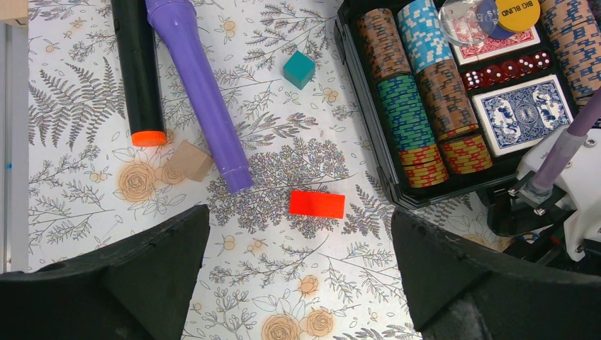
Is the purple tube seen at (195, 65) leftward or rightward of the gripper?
left
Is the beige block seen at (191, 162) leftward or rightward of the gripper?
left
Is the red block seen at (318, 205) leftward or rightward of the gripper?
right
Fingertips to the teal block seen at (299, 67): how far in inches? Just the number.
8.3
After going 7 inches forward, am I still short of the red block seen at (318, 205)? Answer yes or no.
no
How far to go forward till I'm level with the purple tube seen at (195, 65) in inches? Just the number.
7.8
